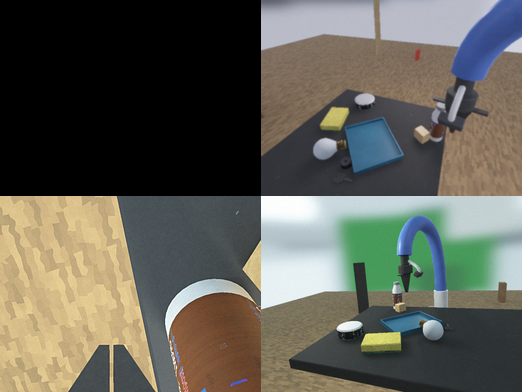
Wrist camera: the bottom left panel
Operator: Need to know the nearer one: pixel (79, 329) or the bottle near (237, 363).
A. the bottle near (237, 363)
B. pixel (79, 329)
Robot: A.
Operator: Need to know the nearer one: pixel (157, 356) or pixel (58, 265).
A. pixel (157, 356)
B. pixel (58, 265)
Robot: A.
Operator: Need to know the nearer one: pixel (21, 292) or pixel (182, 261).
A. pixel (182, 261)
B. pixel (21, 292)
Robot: A.
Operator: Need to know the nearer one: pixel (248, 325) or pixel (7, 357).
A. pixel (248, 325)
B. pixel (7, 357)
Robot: A.
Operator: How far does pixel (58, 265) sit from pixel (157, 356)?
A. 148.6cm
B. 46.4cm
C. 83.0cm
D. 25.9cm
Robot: C.
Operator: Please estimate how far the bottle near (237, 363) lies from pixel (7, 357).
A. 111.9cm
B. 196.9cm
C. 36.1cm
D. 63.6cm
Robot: A.
